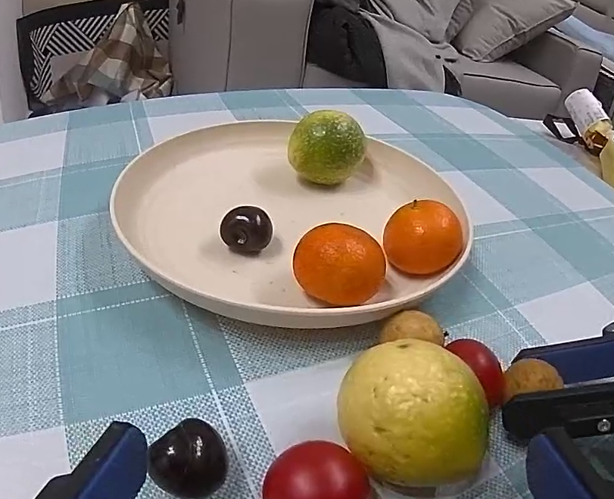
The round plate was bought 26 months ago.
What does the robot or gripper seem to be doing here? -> It seems to be sorting or moving fruit between the table and a plate.
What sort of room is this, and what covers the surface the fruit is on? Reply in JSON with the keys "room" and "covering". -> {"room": "living room", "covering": "tablecloth"}
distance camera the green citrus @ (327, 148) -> 27.3 centimetres.
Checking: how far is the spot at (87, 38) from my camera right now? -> 126.2 centimetres.
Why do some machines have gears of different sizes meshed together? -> Gears of different sizes let a machine trade speed for turning force, or the other way round.
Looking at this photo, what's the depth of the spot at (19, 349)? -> 17.1 centimetres.
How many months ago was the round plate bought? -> 26 months
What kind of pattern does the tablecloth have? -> Checked, in teal and white
